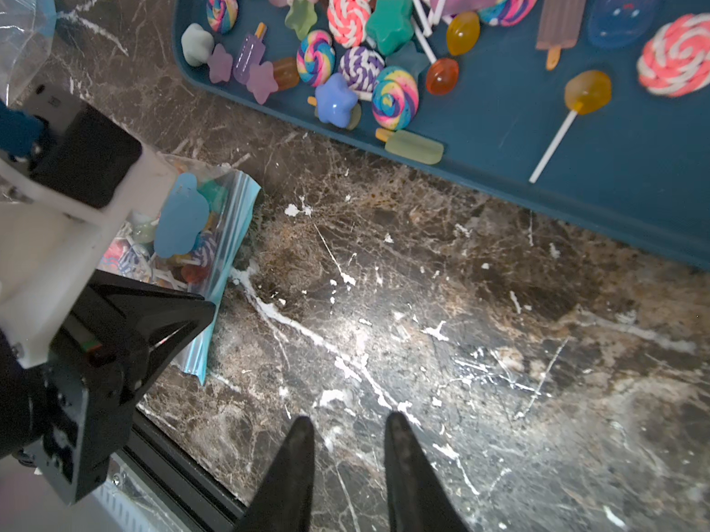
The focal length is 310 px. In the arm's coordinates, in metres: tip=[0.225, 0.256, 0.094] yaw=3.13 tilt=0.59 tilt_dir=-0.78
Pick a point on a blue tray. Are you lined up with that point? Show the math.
Blue tray: pixel (665, 172)
Going straight down, the gripper lands at: (415, 343)
Offset right in the picture ≈ 0.097 m
Offset up in the picture ≈ 0.079 m
Picture right, in the arm's axes = (cos(yaw), sin(yaw)) = (cos(3.13), sin(3.13)) = (-1.000, 0.012)
Picture up, in the arm's axes = (-sin(yaw), cos(yaw)) = (-0.012, -1.000)
Move = offset right × picture right + offset up × picture up = 0.097 × (-1.000, 0.012) + 0.079 × (-0.012, -1.000) = (-0.098, -0.078) m
New position = tip + move = (0.225, 0.256) + (-0.098, -0.078) = (0.127, 0.178) m
Distance to move = √((-0.098)² + (-0.078)²) = 0.125 m
Lined up (within 0.02 m)? 0.125 ≥ 0.02, so no
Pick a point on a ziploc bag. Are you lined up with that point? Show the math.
Ziploc bag: pixel (196, 272)
Going straight down, the gripper lands at: (415, 343)
Offset right in the picture ≈ -0.159 m
Offset up in the picture ≈ 0.030 m
Picture right, in the arm's axes = (cos(yaw), sin(yaw)) = (cos(3.13), sin(3.13)) = (-1.000, 0.012)
Picture up, in the arm's axes = (-sin(yaw), cos(yaw)) = (-0.012, -1.000)
Move = offset right × picture right + offset up × picture up = -0.159 × (-1.000, 0.012) + 0.030 × (-0.012, -1.000) = (0.159, -0.032) m
New position = tip + move = (0.225, 0.256) + (0.159, -0.032) = (0.384, 0.224) m
Distance to move = √(0.159² + (-0.032)²) = 0.162 m
Lined up (within 0.02 m)? 0.162 ≥ 0.02, so no
